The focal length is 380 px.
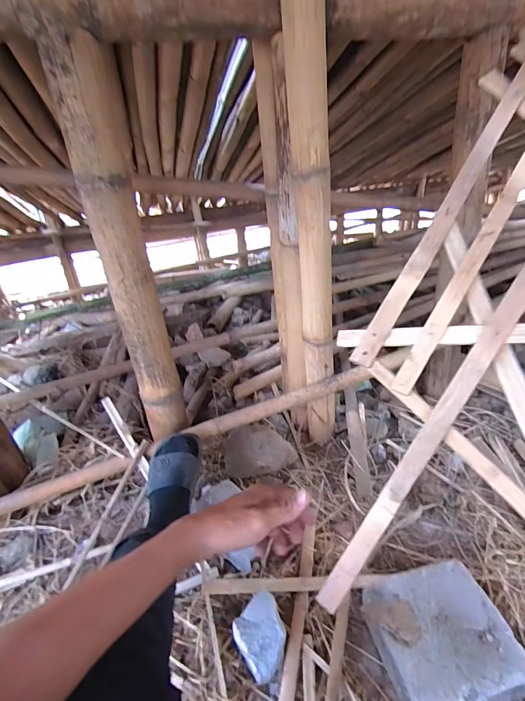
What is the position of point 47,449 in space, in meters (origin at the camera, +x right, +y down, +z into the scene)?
(-0.661, 0.303, 1.161)

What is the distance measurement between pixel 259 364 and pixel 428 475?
2.330ft

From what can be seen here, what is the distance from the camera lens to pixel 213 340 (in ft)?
5.159

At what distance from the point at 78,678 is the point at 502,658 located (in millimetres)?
628

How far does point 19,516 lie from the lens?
3.231ft

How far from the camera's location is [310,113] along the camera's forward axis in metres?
0.754

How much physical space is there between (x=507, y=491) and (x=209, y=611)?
0.613 m

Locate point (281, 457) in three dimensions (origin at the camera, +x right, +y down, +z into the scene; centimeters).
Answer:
(5.1, 28.9, 102.1)

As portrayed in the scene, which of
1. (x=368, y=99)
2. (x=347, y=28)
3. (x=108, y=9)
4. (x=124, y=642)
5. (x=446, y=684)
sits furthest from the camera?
(x=368, y=99)

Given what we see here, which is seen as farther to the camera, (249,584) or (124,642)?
(249,584)

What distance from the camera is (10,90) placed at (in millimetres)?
1109

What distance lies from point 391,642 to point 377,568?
0.215 meters

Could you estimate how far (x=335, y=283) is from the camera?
79.31 inches

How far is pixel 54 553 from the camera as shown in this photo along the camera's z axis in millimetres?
905

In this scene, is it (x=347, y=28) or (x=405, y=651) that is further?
(x=347, y=28)

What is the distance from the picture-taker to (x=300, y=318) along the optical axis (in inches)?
40.12

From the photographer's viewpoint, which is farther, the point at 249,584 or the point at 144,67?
the point at 144,67

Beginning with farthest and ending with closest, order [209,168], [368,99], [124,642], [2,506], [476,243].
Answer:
[209,168] → [368,99] → [2,506] → [476,243] → [124,642]

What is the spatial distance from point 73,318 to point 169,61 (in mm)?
1783

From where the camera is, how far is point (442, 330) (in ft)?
1.394

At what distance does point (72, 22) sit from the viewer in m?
0.660

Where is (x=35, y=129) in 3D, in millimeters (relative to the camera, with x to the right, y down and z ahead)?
(-824, -804, 1375)

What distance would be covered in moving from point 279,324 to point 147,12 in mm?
753
